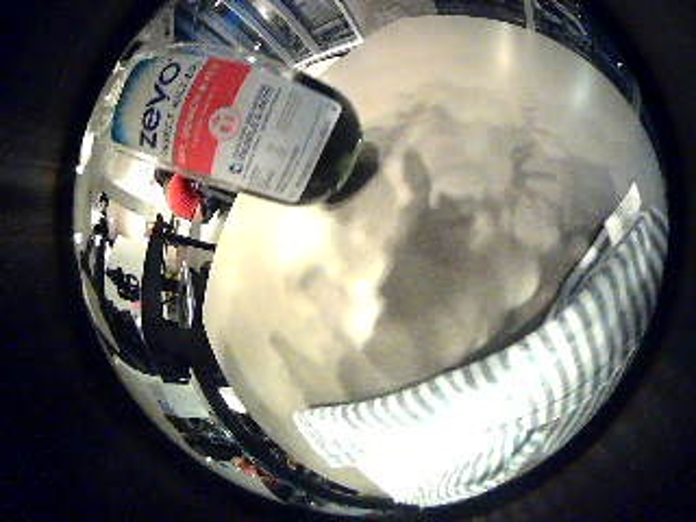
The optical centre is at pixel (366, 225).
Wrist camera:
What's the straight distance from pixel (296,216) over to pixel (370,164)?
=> Approx. 3.5 inches
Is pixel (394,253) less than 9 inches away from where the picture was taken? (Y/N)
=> Y
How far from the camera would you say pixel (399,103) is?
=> Approx. 5.6 inches
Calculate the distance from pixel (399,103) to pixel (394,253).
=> Approx. 5.7 inches
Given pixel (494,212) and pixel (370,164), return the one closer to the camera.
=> Pixel (494,212)
